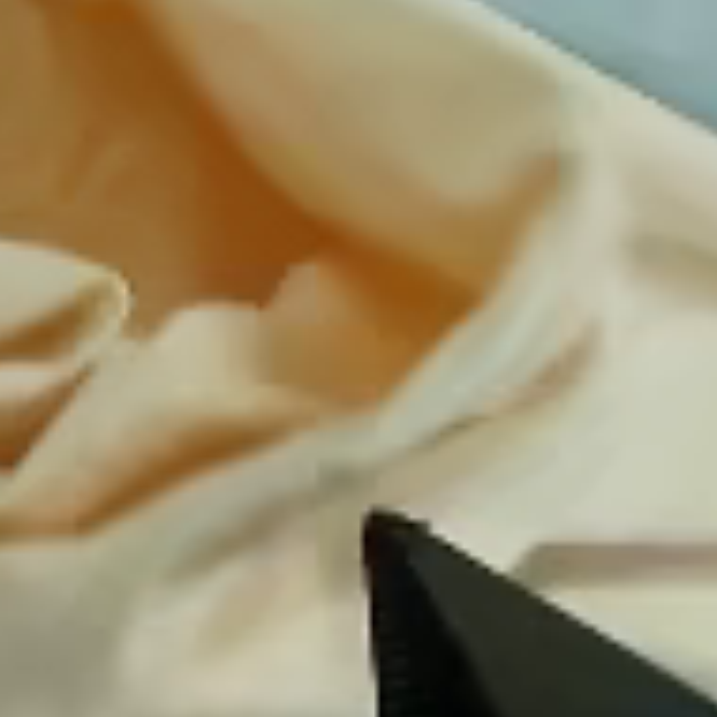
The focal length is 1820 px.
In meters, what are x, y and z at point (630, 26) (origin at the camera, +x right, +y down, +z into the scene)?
(0.059, -0.073, 0.407)

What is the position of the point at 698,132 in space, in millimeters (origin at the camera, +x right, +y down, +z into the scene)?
(75, -51, 413)

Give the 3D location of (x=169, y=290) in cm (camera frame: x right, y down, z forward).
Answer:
(-3.5, -1.3, 33.8)

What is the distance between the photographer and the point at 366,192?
35.2 centimetres

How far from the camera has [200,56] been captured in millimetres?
329

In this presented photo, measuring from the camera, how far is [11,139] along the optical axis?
1.027 ft

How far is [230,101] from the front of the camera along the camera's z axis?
33.6 cm

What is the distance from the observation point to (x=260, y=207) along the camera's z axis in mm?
349

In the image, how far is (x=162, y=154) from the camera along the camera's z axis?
33.3 cm

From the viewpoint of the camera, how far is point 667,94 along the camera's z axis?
41.6 cm

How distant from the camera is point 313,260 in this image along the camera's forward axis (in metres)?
0.358

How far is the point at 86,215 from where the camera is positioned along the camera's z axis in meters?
0.325
